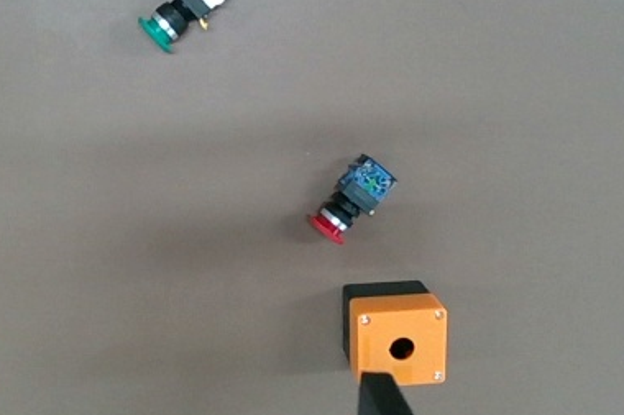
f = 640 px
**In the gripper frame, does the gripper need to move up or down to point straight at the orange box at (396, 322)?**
Down

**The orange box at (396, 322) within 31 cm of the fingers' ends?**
No

